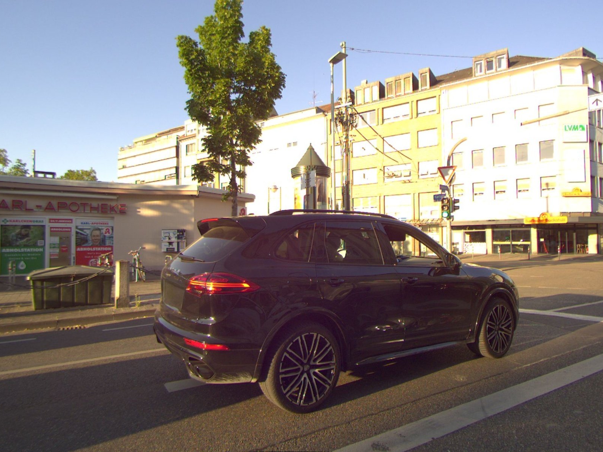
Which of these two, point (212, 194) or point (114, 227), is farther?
point (212, 194)

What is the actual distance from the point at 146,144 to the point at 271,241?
6780 cm

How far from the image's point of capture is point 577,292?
32.3 feet

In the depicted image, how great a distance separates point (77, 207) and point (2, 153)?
27488mm

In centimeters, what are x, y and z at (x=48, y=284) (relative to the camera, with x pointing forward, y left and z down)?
(788, 549, 122)

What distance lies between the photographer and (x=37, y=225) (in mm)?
15642

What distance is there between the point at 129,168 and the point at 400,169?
163 ft

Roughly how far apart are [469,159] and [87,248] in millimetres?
33603

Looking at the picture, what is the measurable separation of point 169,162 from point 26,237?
4748cm

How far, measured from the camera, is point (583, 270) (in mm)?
15796

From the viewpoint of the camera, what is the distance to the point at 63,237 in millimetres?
16120

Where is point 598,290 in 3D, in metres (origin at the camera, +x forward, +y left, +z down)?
(10.12, -7.90, 1.65)

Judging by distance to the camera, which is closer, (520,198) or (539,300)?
(539,300)

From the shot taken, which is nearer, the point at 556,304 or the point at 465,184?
the point at 556,304

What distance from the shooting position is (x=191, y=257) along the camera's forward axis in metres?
3.21

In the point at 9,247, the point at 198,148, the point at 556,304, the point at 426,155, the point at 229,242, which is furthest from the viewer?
the point at 426,155

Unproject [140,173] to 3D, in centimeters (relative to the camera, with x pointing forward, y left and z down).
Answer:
(6462, 2847, -882)

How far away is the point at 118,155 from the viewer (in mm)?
68506

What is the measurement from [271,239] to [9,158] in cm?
4382

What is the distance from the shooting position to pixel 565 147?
3270 centimetres

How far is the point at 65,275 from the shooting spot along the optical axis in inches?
322

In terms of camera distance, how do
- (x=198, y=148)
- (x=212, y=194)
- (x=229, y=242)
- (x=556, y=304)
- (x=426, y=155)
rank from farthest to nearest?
(x=426, y=155) → (x=212, y=194) → (x=198, y=148) → (x=556, y=304) → (x=229, y=242)

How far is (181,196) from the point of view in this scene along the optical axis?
59.6 ft
